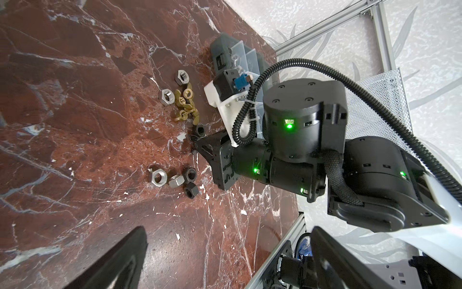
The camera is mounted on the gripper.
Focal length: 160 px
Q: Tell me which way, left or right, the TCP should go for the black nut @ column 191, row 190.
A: Left.
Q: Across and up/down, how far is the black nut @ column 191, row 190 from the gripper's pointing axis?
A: 6.2 centimeters to the left, then 10.0 centimeters down.
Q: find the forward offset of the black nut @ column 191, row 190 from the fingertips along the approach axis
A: Roughly 15.1 centimeters.
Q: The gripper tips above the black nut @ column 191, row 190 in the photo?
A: No.
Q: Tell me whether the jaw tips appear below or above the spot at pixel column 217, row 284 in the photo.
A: Above.
